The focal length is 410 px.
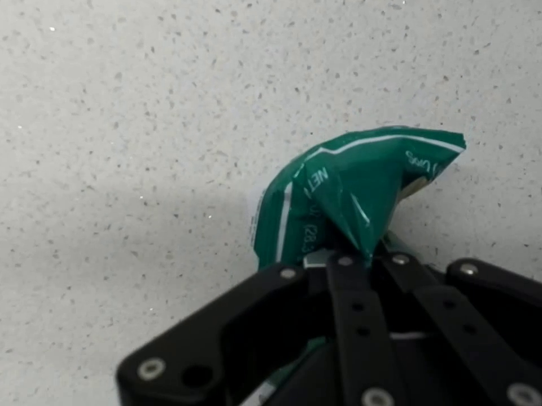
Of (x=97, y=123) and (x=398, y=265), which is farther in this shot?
(x=97, y=123)

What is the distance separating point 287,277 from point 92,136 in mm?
146

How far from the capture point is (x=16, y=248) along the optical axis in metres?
0.23

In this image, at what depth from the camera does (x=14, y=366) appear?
248 mm

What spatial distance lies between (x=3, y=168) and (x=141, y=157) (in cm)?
7.0

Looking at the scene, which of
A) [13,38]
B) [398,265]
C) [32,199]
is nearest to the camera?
[398,265]

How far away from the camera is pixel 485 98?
222 millimetres

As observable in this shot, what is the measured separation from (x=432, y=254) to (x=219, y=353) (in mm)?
193

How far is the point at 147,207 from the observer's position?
0.23 meters

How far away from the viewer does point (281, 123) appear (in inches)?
8.55

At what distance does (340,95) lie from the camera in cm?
21.5

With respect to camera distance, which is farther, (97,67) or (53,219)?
(53,219)

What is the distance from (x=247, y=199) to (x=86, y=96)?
97 mm

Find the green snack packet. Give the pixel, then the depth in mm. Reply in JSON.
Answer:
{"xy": [356, 175], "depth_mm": 138}

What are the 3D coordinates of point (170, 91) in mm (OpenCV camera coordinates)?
(-51, -56, 208)

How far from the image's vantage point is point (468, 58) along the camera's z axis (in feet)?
0.70

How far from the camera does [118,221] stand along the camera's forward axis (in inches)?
8.91

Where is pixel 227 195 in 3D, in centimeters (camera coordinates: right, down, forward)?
(-2.4, -0.4, 22.7)
